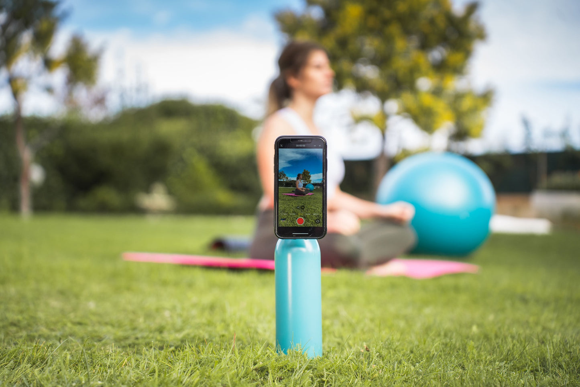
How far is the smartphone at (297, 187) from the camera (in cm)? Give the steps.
Edge pixels: (300, 135), (299, 238)
Real span across the view: about 31.0 cm
Span in pixels = sqrt((300 - 299)^2 + (238 - 135)^2) = 103 px
Focal length: about 460 px
Depth = focal length * real span / span in pixels = 460 * 31.0 / 103 = 138.4 cm
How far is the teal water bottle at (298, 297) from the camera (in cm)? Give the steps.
Edge pixels: (307, 239), (309, 357)
Real span across the view: about 36.1 cm
Span in pixels = sqrt((309 - 307)^2 + (357 - 239)^2) = 118 px
Depth = focal length * real span / span in pixels = 460 * 36.1 / 118 = 140.7 cm
